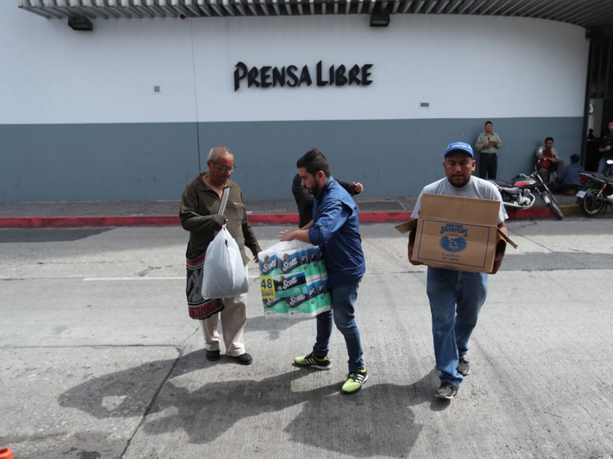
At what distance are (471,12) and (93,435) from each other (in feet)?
41.1

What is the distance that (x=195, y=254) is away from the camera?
4.28m

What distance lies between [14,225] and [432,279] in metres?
10.6

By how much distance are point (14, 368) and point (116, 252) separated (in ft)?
15.0

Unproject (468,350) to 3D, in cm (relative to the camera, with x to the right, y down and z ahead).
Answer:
(140, 105, 456)

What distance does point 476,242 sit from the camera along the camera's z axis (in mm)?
3438

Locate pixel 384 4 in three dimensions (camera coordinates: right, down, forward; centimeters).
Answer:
(179, -517, 1215)

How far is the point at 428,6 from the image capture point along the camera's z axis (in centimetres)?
1224

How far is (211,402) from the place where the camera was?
3.87m

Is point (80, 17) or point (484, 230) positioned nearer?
point (484, 230)

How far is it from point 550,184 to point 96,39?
12072mm

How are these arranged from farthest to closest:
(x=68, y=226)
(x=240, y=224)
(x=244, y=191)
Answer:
(x=244, y=191)
(x=68, y=226)
(x=240, y=224)

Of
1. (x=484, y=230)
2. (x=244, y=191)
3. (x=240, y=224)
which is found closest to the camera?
(x=484, y=230)

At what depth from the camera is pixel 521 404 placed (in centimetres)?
369

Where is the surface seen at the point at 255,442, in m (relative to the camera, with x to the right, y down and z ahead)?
(-0.32, 1.35, 3.36)

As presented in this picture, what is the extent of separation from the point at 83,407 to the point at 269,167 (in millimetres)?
10186

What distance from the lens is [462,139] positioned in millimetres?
13504

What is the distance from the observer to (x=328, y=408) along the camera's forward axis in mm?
3736

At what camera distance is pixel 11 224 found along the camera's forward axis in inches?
455

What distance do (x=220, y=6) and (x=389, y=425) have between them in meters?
11.0

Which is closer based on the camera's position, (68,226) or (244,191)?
(68,226)

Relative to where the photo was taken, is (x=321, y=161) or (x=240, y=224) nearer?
(x=321, y=161)

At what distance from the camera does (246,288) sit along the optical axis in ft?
13.7
